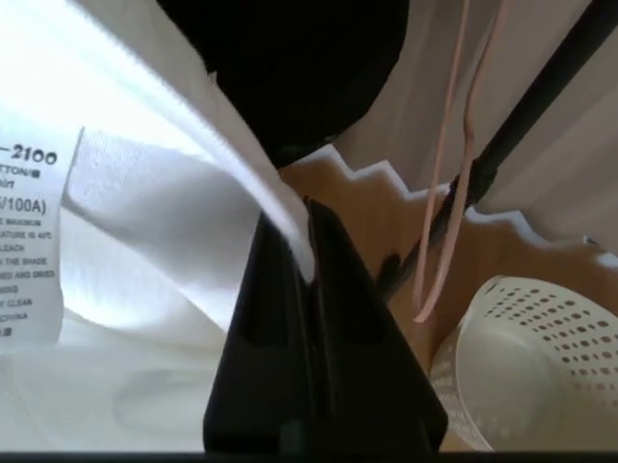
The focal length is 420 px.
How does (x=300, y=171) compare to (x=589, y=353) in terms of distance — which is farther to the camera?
(x=300, y=171)

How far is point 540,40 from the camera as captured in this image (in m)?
0.761

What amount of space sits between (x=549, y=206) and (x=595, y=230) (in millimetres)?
128

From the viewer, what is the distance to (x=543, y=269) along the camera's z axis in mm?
1305

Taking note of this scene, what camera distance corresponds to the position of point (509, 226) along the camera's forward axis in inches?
51.32

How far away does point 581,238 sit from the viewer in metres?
1.203

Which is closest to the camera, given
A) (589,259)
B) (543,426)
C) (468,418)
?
(468,418)

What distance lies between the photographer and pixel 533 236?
1294 mm

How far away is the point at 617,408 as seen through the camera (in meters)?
0.985

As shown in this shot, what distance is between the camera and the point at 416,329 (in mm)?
1216

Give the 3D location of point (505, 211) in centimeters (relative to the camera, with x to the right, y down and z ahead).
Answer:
(54.7, -5.6, 122.4)

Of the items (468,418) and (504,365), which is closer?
(468,418)

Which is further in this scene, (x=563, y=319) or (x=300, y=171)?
(x=300, y=171)

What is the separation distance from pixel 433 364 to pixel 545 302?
0.317 m

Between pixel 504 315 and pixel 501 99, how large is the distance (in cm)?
55.3

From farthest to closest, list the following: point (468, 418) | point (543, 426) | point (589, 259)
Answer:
point (589, 259) > point (543, 426) > point (468, 418)

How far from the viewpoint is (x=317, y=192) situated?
137.1 cm

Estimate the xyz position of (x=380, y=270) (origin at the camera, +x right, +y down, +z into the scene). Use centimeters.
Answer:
(21.1, 11.8, 127.7)

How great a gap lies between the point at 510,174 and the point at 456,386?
0.527 meters

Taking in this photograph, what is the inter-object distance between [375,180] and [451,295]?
422 mm

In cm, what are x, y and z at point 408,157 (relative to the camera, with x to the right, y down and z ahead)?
(27.6, -20.7, 119.8)

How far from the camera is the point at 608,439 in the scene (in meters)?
0.940

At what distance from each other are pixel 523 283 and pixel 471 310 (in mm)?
129
